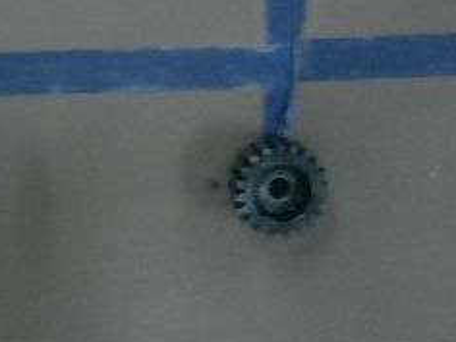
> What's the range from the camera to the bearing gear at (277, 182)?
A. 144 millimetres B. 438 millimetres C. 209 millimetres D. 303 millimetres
C. 209 millimetres
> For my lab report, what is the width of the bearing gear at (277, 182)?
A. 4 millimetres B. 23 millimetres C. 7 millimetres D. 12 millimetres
B. 23 millimetres
